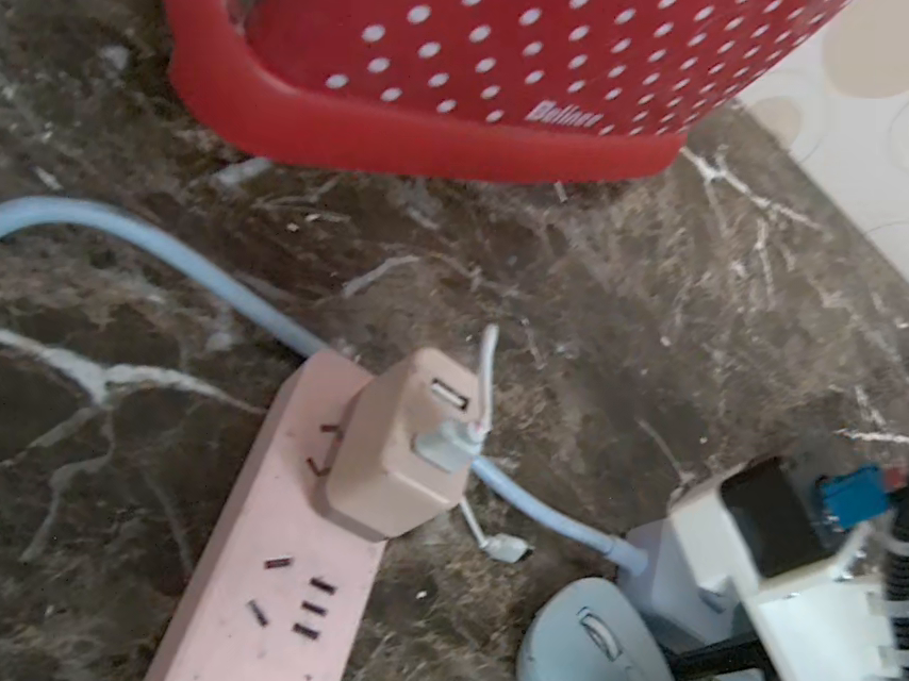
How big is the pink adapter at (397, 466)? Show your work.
Actual span ≈ 5.1 cm
Edge pixels: (373, 530), (443, 352)
Span in pixels = √((443 - 373)² + (530 - 352)²) = 191 px
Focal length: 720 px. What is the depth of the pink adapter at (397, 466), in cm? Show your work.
Distance = focal length × actual span / span in pixels = 720 × 5.1 / 191 = 19.2 cm
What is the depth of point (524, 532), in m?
0.30
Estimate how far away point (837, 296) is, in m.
0.59
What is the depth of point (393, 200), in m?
0.30
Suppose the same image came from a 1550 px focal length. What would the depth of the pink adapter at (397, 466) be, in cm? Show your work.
Distance = focal length × actual span / span in pixels = 1550 × 5.1 / 191 = 41.4 cm
